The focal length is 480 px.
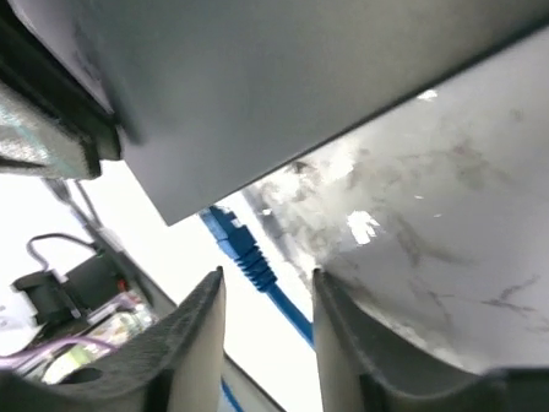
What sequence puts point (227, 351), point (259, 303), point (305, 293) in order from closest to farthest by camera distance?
point (305, 293), point (259, 303), point (227, 351)

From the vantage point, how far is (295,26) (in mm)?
68

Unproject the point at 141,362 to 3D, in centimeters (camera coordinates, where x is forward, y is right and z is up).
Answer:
(8.0, -2.2, -2.6)

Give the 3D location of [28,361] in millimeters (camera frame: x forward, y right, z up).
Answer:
(555, -289, -182)

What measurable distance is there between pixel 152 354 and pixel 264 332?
0.173 m

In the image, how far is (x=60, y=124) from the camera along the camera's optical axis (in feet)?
0.406

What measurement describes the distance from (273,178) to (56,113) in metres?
0.060

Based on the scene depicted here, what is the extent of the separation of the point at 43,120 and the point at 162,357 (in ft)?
0.241

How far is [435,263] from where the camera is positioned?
0.328ft

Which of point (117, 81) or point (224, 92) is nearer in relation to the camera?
point (224, 92)

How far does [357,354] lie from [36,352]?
570mm

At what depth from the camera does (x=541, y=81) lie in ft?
0.201

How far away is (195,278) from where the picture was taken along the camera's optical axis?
313 mm

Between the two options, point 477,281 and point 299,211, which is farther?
point 299,211

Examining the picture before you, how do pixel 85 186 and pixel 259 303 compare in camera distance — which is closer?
pixel 259 303

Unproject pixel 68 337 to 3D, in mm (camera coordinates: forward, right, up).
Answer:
(571, -249, -159)

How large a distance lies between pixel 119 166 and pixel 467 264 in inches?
9.93

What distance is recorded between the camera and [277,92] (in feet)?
0.261

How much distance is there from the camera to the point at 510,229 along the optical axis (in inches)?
3.11

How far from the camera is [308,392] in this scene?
249 mm

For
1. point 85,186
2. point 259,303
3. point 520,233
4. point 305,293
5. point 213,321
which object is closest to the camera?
point 520,233

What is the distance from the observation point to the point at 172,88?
102mm

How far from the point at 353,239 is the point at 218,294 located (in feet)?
0.126
